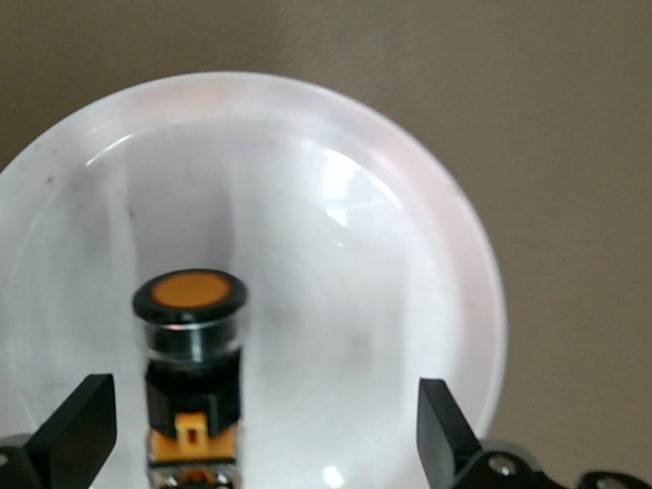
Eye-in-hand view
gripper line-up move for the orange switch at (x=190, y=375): Left by 0.023 meters, up by 0.011 meters
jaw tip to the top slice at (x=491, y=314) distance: Top slice not visible
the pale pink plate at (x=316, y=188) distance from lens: 0.175 meters
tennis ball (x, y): Tennis ball not found
